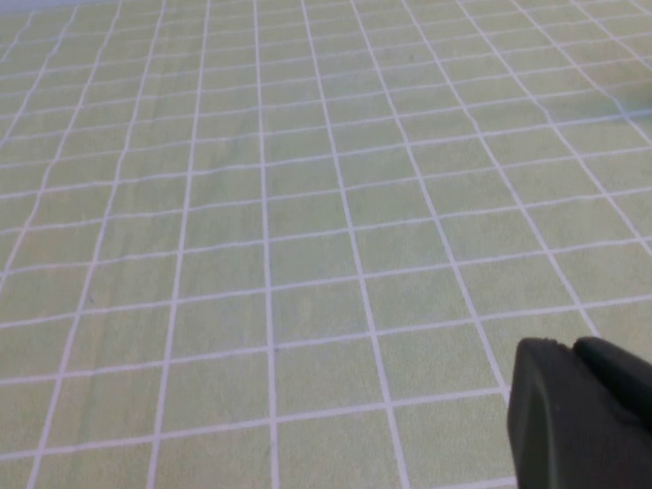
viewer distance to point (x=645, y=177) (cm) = 37.4
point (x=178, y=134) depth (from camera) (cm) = 45.5
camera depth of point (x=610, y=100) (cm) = 44.2
